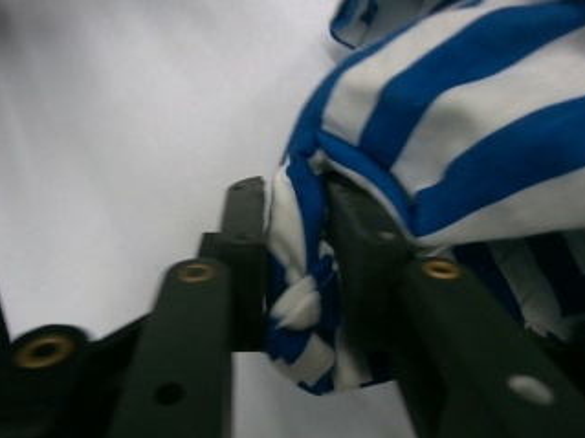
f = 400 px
distance from camera to the spot at pixel (472, 250)? 9.6 cm.
distance from camera to the spot at pixel (248, 402)? 12.3 cm.
distance from camera to the spot at pixel (395, 251)? 7.5 cm.
distance from camera to the spot at pixel (259, 272)? 7.9 cm.
distance from camera to the spot at pixel (404, 372)? 7.3 cm.
distance from camera to the spot at pixel (263, 389)? 12.3 cm.
Find the distance between the spot at pixel (165, 369) and the camera. 5.1 cm.
If you stretched a string from the spot at pixel (395, 251) straight to the spot at pixel (259, 272), how long would it be? 2.6 cm.
